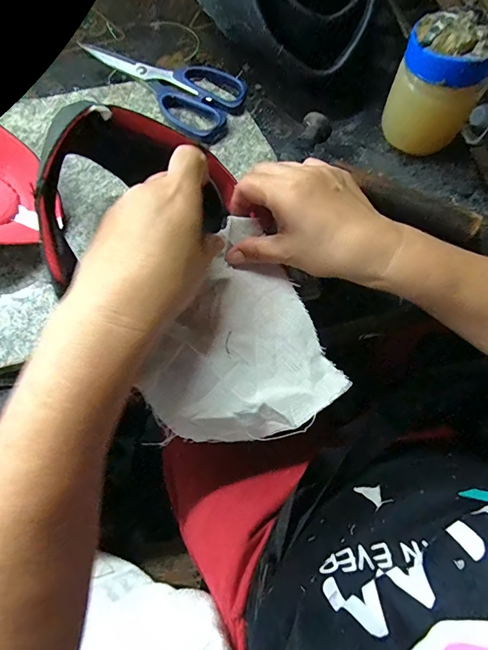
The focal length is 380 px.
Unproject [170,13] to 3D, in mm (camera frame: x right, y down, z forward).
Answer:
(-87, -374, 454)

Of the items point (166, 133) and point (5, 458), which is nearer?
point (5, 458)

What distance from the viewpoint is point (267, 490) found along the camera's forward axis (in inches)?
16.34

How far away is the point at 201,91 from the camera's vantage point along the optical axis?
377 mm

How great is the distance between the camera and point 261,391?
0.812 feet

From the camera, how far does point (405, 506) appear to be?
280 mm

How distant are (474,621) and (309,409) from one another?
5.15 inches

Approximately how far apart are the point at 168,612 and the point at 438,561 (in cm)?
32.7

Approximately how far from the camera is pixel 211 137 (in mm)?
372

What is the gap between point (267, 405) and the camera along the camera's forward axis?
0.772ft

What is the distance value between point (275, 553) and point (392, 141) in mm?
413

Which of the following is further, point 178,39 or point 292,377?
point 178,39

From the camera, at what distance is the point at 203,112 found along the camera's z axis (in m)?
0.38

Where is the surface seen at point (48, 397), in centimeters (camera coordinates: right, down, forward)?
(-8.5, 3.2, 16.6)

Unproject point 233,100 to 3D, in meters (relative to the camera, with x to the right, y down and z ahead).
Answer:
(-0.011, -0.224, 0.380)

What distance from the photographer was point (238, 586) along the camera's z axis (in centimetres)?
38.7

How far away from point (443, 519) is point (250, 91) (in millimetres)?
439

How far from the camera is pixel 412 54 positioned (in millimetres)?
310

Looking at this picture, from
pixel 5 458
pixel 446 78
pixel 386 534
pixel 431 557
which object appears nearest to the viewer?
pixel 5 458

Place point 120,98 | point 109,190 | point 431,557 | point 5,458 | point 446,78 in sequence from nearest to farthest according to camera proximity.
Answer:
point 5,458, point 431,557, point 446,78, point 109,190, point 120,98

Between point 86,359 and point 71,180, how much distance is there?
0.850 feet

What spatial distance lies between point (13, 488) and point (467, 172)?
1.450ft

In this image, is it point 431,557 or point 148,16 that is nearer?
point 431,557
